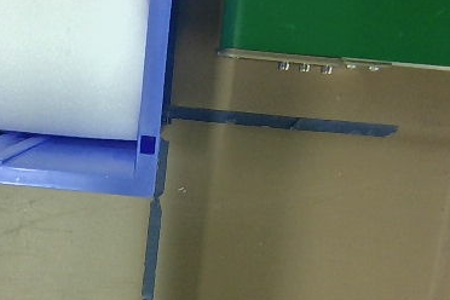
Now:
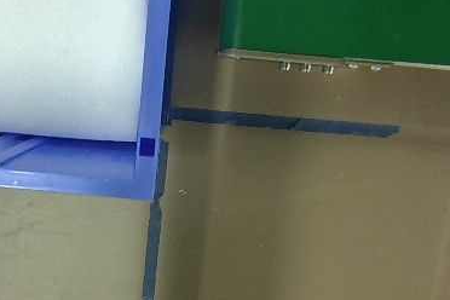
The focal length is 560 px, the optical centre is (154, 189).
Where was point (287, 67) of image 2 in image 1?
[286, 67]
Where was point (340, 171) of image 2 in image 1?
[338, 170]
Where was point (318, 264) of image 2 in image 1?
[317, 262]
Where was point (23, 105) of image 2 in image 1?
[25, 104]
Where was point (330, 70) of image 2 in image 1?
[329, 70]
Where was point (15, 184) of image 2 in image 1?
[17, 181]
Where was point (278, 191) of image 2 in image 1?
[277, 190]
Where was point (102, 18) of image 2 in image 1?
[103, 18]
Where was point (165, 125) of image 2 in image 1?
[165, 123]
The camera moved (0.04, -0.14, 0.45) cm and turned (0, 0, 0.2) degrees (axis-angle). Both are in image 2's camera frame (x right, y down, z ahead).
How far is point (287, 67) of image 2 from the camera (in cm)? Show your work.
Same point in image 1: (286, 67)
Lens distortion: small
With the camera's turn undone = (286, 67) rotated by (0, 0, -0.2) degrees = (286, 67)
Shift in x = 286 - 287 = -1 px, too small to triangulate
Depth by eye ≈ 40.4 cm
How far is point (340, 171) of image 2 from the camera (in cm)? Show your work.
Same point in image 1: (338, 170)
Lens distortion: small
With the camera's turn undone = (338, 170) rotated by (0, 0, -0.2) degrees = (338, 169)
Shift in x = 338 - 340 = -2 px, too small to triangulate
Depth by eye ≈ 44.2 cm
